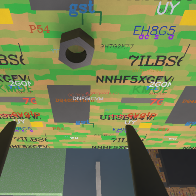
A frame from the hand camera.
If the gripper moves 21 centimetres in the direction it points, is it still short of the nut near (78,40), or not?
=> Nope.
